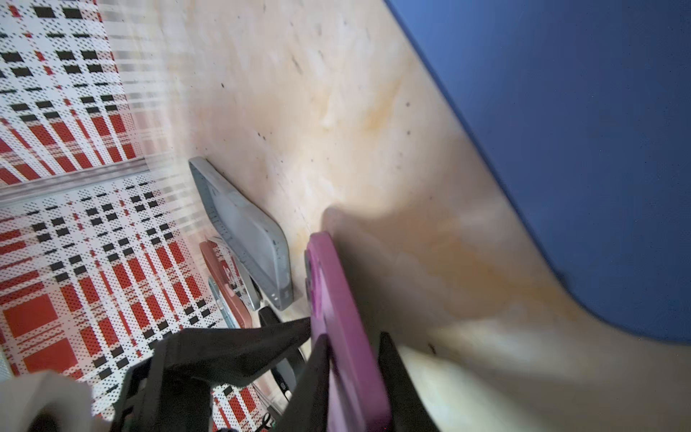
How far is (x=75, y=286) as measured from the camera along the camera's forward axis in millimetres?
633

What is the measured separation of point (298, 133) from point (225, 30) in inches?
2.56

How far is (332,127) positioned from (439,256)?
53 millimetres

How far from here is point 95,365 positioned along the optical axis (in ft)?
1.984

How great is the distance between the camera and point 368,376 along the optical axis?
65 mm

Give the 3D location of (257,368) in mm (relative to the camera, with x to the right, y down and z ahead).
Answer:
(-62, 100, 163)

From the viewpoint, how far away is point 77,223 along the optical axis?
67.5 centimetres

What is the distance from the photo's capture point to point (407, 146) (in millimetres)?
65

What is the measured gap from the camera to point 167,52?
0.638 feet

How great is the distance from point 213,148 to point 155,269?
0.743 metres

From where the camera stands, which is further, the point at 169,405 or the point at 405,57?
the point at 169,405

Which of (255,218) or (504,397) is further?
(255,218)

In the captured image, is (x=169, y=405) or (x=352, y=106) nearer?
(x=352, y=106)

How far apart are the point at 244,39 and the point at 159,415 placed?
0.168 metres

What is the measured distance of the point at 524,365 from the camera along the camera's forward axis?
6.3 cm

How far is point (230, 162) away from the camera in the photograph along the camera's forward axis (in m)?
0.177

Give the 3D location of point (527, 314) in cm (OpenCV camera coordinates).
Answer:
(4.2, 2.3, 5.8)
